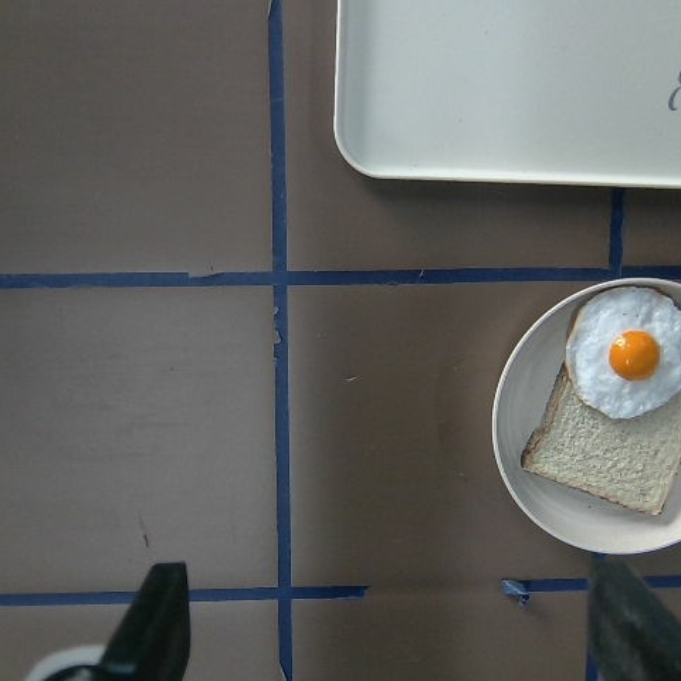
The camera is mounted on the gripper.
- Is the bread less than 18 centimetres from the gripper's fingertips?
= nope
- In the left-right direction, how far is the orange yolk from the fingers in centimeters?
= 18.9 right
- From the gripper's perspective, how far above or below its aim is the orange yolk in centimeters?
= 2.2 up
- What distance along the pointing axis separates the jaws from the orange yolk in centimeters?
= 28.8
